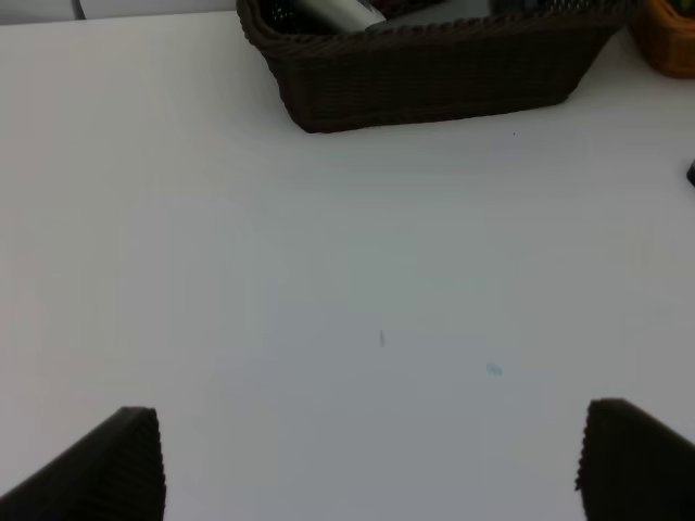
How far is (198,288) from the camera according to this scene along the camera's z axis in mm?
451

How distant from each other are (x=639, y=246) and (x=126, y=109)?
41.9 centimetres

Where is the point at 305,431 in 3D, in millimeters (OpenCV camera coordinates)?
(-29, 99, 393)

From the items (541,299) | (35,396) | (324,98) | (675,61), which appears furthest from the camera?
(675,61)

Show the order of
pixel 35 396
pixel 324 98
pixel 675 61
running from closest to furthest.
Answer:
pixel 35 396
pixel 324 98
pixel 675 61

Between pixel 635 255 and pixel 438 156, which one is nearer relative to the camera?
pixel 635 255

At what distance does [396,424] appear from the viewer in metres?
0.397

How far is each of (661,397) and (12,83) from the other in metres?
0.560

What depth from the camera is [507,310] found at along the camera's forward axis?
0.447 meters

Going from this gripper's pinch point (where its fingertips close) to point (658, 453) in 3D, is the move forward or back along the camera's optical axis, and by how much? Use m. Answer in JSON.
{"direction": "back", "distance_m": 0.027}

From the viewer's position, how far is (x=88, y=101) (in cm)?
55.7

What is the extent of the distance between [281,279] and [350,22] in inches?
9.14

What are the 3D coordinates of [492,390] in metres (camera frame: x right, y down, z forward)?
(0.087, 0.078, 0.412)

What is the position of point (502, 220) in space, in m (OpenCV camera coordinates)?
(0.111, -0.033, 0.494)

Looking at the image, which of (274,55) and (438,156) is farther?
(438,156)

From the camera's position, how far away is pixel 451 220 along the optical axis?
1.615 ft

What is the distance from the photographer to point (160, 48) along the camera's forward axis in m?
0.601

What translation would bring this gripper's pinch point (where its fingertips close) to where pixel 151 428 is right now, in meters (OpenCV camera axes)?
(-0.039, -0.001, -0.006)

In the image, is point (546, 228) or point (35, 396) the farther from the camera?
point (546, 228)

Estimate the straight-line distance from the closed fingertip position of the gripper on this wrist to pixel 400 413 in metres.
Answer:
0.285

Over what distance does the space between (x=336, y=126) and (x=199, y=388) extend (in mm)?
243

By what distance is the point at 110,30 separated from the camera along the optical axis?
2.010 feet

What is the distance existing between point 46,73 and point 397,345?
0.396 metres

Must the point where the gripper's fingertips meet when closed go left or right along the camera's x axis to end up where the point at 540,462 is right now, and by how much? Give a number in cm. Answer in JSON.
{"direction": "right", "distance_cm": 10.5}

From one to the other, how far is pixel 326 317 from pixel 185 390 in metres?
0.101

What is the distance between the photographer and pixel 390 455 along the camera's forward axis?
15.20 inches

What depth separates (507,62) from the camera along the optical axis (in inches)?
19.85
